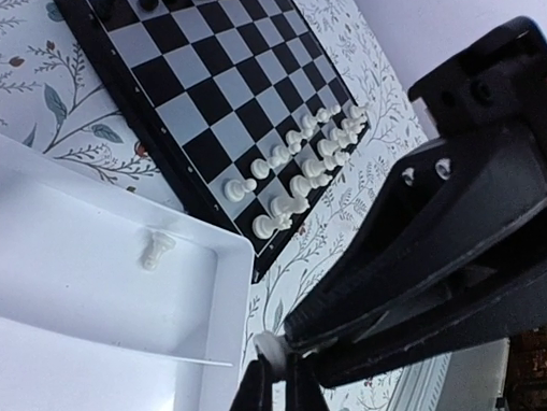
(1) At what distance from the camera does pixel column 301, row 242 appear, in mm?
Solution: 327 mm
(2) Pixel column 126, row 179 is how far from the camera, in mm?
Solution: 222 mm
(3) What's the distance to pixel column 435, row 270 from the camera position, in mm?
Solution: 78 mm
